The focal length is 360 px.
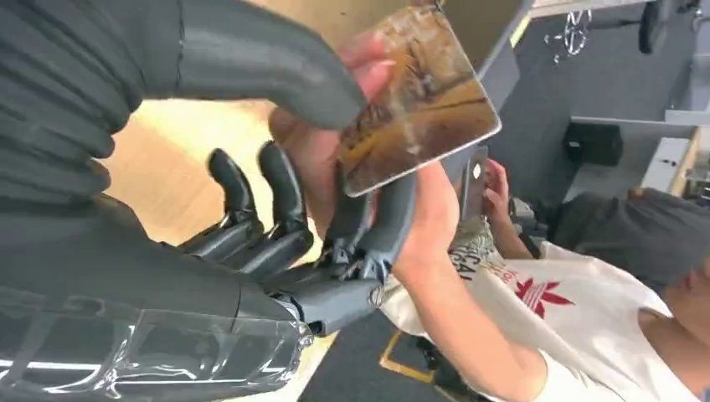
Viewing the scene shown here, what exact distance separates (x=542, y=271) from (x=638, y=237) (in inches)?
34.56

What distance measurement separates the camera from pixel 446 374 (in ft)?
7.29

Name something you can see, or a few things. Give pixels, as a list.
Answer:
- card (418, 100)

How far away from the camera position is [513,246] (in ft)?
2.86

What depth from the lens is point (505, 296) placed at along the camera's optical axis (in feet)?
2.35

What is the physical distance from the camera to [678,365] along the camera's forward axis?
57.2cm

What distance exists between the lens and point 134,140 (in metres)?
0.29

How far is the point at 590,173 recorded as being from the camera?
2.43 m

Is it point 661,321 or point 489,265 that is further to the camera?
point 489,265

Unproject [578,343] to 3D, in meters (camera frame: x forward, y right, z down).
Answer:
(0.628, 0.390, 0.245)

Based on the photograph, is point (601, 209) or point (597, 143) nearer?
point (601, 209)

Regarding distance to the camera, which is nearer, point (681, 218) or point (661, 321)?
point (661, 321)

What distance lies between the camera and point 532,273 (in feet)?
2.58

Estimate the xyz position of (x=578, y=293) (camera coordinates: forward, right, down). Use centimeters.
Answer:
(71.5, 44.4, 17.8)

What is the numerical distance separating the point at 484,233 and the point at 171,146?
2.404ft

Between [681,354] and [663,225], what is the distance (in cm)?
98.8

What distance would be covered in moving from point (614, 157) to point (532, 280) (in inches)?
78.67

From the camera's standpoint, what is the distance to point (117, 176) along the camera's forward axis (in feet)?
0.95
